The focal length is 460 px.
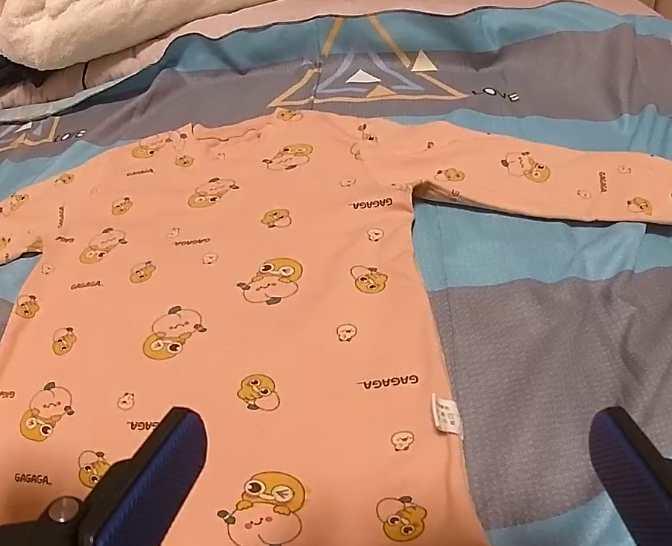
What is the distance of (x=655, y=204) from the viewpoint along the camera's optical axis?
33.3cm

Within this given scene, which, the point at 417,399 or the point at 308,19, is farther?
the point at 308,19

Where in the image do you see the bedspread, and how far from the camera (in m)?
(663, 330), 0.256 m

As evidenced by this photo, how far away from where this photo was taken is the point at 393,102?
19.74 inches

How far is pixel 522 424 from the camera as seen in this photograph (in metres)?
0.23

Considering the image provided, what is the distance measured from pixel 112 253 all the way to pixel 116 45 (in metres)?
0.43

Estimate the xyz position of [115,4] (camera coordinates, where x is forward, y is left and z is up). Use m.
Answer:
(0.525, 0.335, 0.383)

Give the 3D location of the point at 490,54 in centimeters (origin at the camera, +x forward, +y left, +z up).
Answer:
(53.8, -19.8, 29.6)

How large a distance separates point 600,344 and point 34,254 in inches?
19.66

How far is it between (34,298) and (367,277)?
289 mm

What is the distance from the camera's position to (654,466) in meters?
0.07

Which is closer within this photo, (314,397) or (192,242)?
(314,397)

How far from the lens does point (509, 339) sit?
0.27 meters

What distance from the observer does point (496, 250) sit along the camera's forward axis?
12.81 inches

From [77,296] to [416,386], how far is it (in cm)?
27.8

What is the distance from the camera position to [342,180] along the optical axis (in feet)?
1.31

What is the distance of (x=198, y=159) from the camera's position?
453mm

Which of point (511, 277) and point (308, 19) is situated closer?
point (511, 277)
